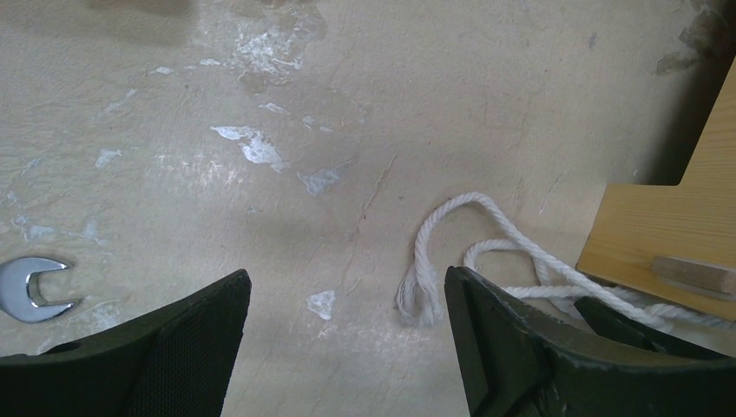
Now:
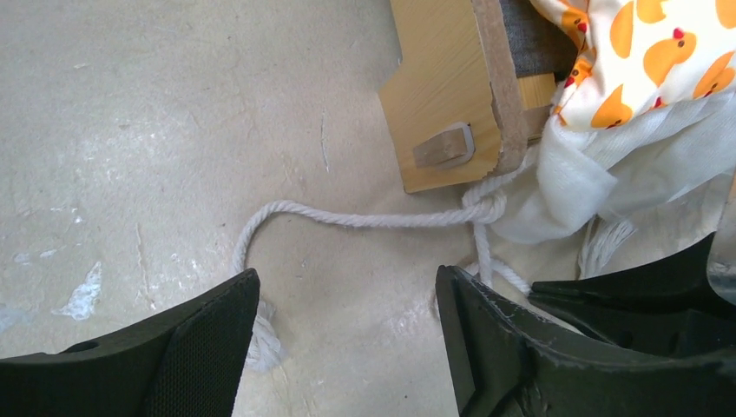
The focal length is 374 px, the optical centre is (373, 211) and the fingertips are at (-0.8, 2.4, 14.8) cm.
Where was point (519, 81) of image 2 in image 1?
out of view
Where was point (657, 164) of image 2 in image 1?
out of view
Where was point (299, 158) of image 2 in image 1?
[528, 189]
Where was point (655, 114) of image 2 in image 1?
out of view
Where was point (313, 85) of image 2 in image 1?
[573, 146]
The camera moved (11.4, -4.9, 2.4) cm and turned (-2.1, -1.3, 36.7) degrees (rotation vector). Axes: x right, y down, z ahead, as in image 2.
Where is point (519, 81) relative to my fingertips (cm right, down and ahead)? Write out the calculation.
Match in image 1: out of view, so can't triangulate
Depth by eye ≈ 14.7 cm
Right of the camera = (x - centre x) * depth / focal length = (519 - 373) * 14.7 / 374 = 5.7 cm
Down from the camera = (y - centre y) * depth / focal length = (81 - 211) * 14.7 / 374 = -5.1 cm
Offset = (right, down, depth) - fingertips = (5.7, -5.1, 14.7) - (-0.8, 2.4, 14.8) = (6.5, -7.5, -0.1) cm
Would the fingertips close on that exact spot? no
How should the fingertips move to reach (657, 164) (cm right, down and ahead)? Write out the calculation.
Match in image 1: out of view, so can't triangulate
Depth by eye ≈ 16.8 cm
Right of the camera = (x - centre x) * depth / focal length = (657 - 373) * 16.8 / 374 = 12.8 cm
Down from the camera = (y - centre y) * depth / focal length = (164 - 211) * 16.8 / 374 = -2.1 cm
Offset = (right, down, depth) - fingertips = (12.8, -2.1, 16.8) - (-0.8, 2.4, 14.8) = (13.6, -4.5, 2.0) cm
Would the fingertips close on that exact spot? no
